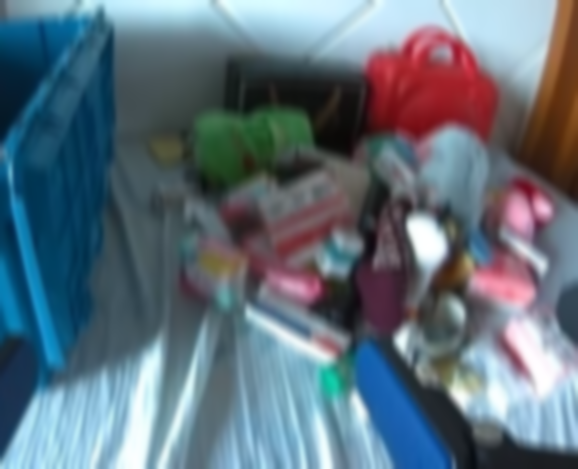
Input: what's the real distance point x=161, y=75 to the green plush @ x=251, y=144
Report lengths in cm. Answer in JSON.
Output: {"result_cm": 29.6}
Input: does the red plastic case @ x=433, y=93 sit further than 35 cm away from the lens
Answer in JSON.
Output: {"result": true}
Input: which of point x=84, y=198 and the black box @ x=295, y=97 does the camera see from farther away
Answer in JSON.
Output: {"result": "black box @ x=295, y=97"}
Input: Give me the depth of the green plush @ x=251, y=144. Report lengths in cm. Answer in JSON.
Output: {"result_cm": 76.1}
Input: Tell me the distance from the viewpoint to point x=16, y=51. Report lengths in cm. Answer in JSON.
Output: {"result_cm": 64.2}
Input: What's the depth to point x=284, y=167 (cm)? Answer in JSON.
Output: {"result_cm": 75.8}
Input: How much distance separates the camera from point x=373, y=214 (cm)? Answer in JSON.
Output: {"result_cm": 67.0}
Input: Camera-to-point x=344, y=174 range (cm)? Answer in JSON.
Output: {"result_cm": 69.1}
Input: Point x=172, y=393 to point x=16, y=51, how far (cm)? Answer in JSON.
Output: {"result_cm": 64.3}
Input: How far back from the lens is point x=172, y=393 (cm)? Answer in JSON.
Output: {"result_cm": 45.9}
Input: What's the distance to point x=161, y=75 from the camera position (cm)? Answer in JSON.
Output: {"result_cm": 88.3}
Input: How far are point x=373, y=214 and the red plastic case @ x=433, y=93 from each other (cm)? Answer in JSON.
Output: {"result_cm": 35.7}
